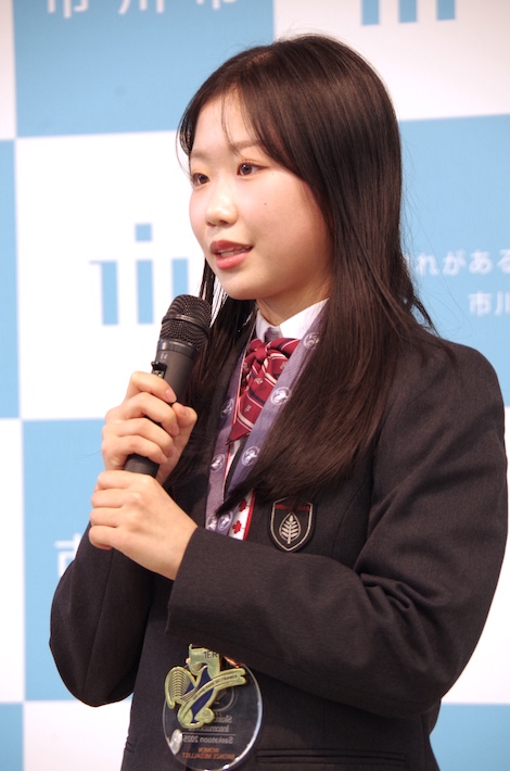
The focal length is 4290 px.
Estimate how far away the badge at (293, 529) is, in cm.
376.0
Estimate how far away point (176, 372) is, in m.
3.708
